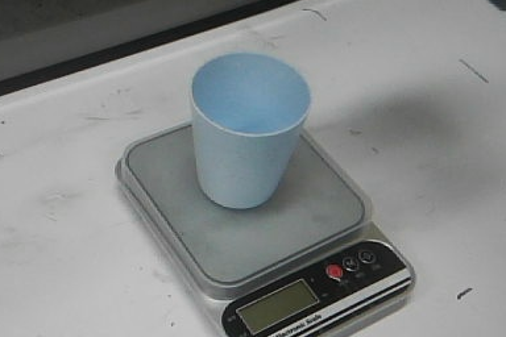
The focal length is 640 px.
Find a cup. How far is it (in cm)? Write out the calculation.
Location: (251, 98)
Edges: (250, 53), (250, 207)
Size in pixels = 207 - 53 = 154 px
Physical size ≈ 9.9 cm
Distance = focal length · physical size / size in pixels = 640 · 9.9 / 154 = 41.1 cm
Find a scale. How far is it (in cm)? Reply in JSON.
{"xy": [295, 271], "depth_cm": 43.8}
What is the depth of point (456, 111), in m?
0.582
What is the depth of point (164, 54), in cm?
59.7
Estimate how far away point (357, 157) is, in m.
0.540
